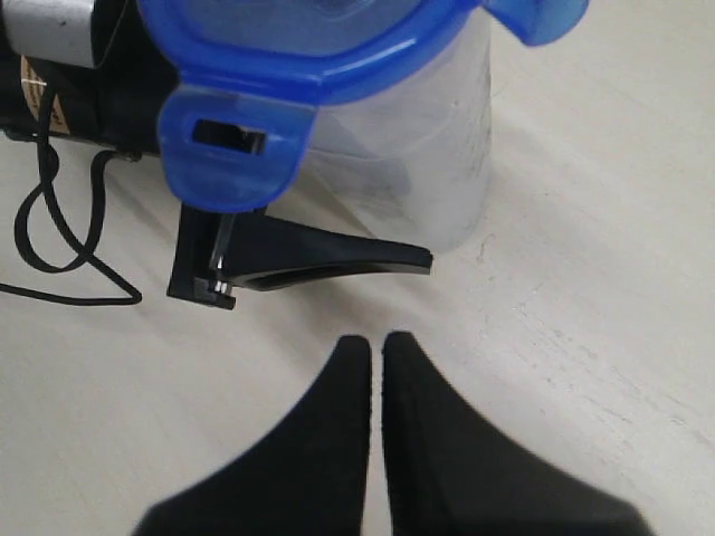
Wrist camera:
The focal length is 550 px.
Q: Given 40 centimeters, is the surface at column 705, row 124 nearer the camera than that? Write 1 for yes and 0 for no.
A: 1
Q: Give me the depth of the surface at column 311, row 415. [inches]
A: 3.2 inches
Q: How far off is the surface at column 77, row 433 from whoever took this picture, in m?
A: 0.301 meters
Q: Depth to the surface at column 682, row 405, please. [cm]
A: 22.8 centimeters
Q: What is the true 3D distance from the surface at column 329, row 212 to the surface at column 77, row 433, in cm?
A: 18.1 centimeters
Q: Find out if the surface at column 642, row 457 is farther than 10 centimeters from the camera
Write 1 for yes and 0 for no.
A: 1
